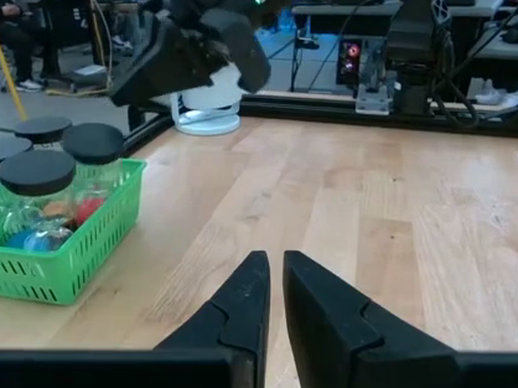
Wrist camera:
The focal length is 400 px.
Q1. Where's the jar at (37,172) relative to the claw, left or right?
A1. Left

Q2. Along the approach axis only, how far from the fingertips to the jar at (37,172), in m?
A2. Approximately 0.142 m

